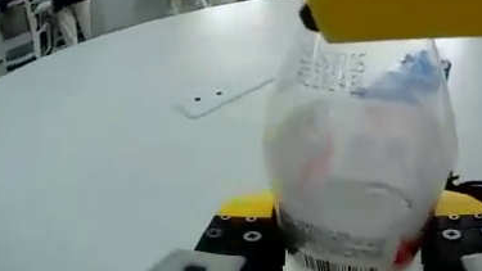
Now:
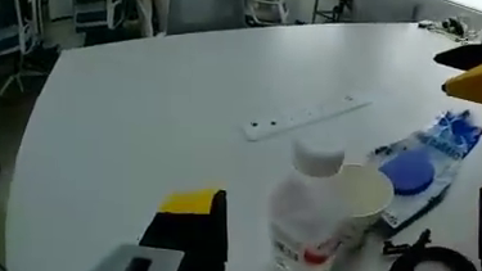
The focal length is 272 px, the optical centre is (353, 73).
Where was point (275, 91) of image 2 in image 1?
[213, 64]
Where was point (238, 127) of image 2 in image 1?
[177, 107]
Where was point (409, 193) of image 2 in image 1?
hidden
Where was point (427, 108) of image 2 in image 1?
[383, 54]
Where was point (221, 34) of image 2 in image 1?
[146, 25]
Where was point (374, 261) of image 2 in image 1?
hidden
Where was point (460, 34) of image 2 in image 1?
out of view
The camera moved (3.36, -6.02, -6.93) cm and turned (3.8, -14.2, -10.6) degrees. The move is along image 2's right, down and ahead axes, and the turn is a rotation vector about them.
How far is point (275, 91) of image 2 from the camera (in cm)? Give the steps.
Same point in image 1: (213, 64)
Lens distortion: too large to triangulate
Depth by eye ≈ 56.4 cm
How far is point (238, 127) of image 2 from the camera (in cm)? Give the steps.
Same point in image 1: (177, 107)
Lens distortion: too large to triangulate
Depth by eye ≈ 42.1 cm
